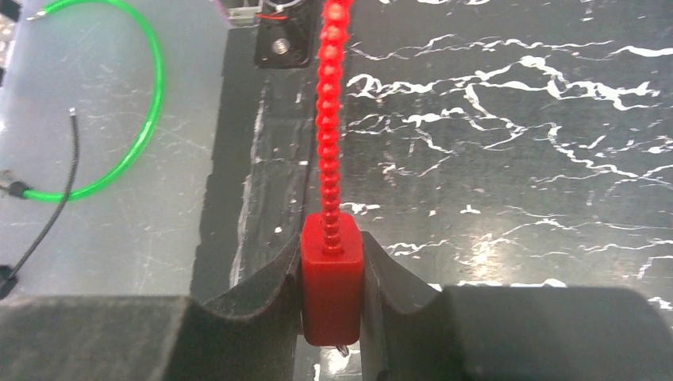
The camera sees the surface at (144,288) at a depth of 39.4 cm.
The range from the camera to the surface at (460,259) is 32.0 cm.
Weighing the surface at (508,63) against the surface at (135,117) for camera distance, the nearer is the surface at (508,63).
